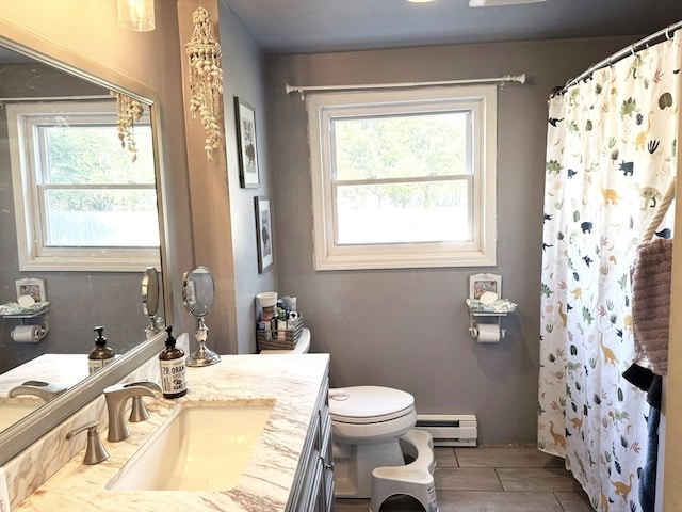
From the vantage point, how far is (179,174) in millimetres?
1946

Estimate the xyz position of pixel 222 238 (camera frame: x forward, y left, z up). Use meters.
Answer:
(2.07, 0.48, 0.07)

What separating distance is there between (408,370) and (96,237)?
200cm

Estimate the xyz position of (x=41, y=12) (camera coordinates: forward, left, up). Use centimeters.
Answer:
(119, 70, 57)

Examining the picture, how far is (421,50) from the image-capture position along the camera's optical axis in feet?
8.92

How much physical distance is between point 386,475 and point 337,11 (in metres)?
2.07

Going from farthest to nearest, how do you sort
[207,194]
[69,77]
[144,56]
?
[207,194] > [144,56] > [69,77]

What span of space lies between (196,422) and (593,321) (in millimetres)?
1625

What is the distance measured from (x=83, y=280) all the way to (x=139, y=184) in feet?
1.35

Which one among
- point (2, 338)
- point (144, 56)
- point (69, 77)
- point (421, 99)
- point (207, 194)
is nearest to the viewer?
point (2, 338)

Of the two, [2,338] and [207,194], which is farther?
[207,194]

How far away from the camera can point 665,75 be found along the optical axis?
161 cm

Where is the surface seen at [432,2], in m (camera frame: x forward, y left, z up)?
(2.12, -0.38, 1.05)

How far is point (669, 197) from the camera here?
1.45 metres

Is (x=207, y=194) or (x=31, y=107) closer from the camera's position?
(x=31, y=107)

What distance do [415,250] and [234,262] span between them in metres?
1.18

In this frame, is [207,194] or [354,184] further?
[354,184]

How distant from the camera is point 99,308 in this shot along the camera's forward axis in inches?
56.2

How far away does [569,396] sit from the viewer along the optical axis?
8.25 ft

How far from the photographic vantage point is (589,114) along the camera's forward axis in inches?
84.5

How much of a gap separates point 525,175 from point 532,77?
51 cm

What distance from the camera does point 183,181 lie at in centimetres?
199

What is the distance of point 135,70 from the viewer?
1629 millimetres
